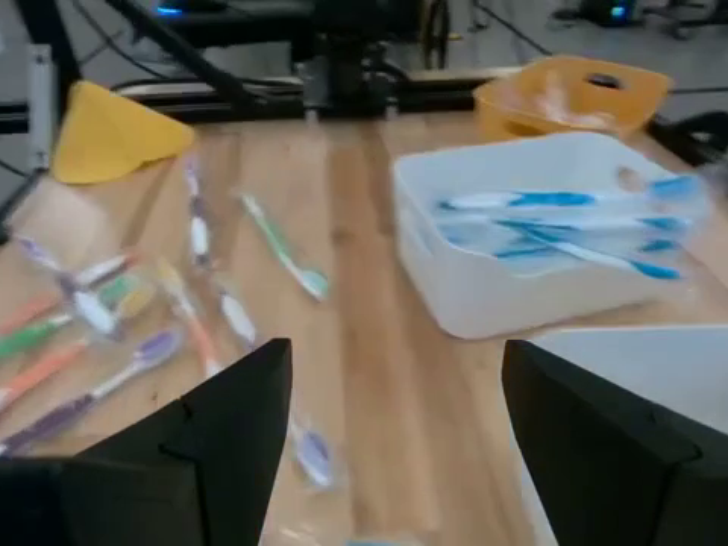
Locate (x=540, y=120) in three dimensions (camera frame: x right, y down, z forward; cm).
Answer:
(16.7, -14.4, 47.0)

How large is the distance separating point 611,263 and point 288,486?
0.764ft

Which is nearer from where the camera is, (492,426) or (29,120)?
(492,426)

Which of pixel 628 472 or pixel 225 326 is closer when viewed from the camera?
pixel 628 472

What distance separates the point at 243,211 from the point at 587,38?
4.41 m

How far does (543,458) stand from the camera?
0.09m

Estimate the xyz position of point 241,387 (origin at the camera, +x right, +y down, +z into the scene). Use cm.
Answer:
(-2.0, 1.8, 7.9)

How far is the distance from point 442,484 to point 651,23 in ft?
17.23

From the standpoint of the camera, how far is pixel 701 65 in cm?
351.6

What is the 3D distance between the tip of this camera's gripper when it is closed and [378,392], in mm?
214

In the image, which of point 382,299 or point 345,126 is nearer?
point 382,299

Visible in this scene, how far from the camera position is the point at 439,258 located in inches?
12.72

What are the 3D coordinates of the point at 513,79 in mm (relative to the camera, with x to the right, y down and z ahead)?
(166, -215, 552)

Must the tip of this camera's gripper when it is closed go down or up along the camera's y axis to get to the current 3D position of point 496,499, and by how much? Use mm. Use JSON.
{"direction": "down", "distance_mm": 101}

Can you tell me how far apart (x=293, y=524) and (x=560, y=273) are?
21.9 cm

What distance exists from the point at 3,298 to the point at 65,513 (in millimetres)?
437

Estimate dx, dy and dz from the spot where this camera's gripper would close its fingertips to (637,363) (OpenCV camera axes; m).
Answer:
(0.131, 0.027, 0.142)

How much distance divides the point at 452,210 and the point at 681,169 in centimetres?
31.8

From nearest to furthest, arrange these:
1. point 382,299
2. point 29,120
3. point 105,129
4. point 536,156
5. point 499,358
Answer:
1. point 499,358
2. point 382,299
3. point 536,156
4. point 105,129
5. point 29,120

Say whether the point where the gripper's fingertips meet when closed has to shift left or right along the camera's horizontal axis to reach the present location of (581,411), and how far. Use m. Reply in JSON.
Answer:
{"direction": "right", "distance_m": 0.025}

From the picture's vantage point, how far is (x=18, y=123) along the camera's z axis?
631mm

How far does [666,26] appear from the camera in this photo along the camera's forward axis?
4239 millimetres

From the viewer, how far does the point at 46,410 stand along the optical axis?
0.990 ft

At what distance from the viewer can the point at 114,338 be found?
0.32 m

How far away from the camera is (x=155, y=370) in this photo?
327 mm

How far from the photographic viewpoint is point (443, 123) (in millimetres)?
655

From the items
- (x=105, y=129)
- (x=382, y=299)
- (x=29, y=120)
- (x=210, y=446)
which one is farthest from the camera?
(x=29, y=120)
